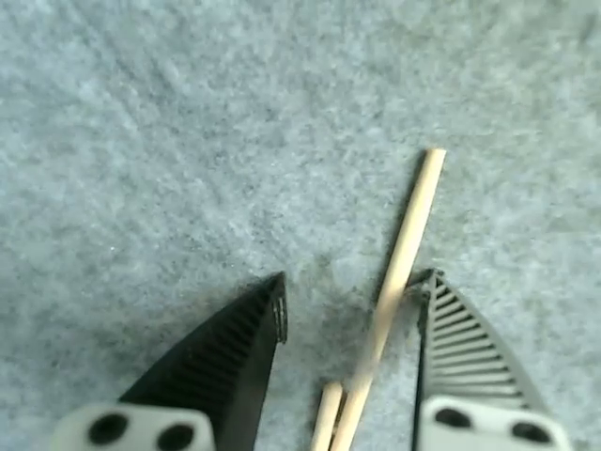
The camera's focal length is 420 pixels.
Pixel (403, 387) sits 0.133 metres from the camera.
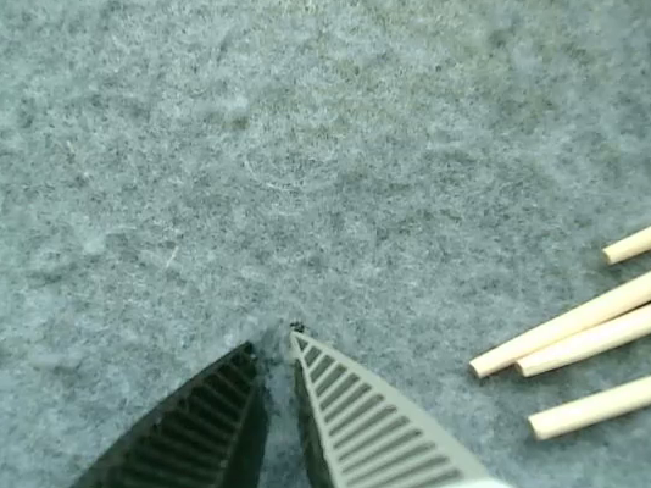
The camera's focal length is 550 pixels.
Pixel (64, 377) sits 0.132 metres from the camera.
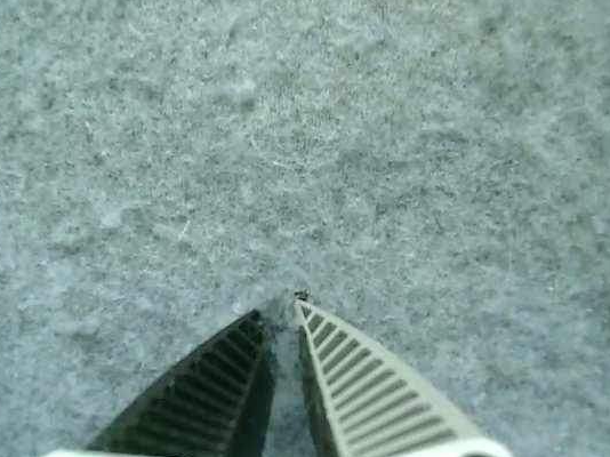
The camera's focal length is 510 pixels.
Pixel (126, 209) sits 0.139 metres from the camera.
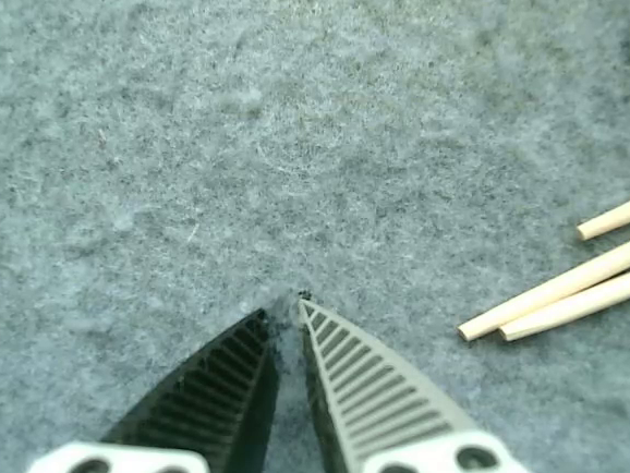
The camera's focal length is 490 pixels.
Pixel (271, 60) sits 0.139 metres from the camera.
